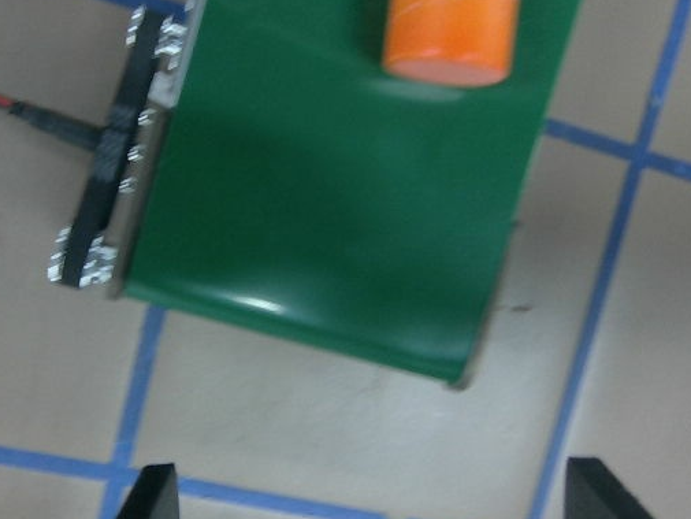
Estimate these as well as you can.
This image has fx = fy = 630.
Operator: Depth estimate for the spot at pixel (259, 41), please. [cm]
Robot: Approximately 24.8 centimetres.
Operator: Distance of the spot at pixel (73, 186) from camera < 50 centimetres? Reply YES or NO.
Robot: YES
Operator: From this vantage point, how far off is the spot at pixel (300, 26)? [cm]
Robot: Estimated at 25.0 centimetres.
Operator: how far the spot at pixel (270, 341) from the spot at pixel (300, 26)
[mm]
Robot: Looks like 164 millimetres.
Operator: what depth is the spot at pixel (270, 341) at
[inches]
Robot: Its depth is about 13.3 inches.
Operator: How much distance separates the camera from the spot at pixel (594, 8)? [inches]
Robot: Looks like 13.9 inches.
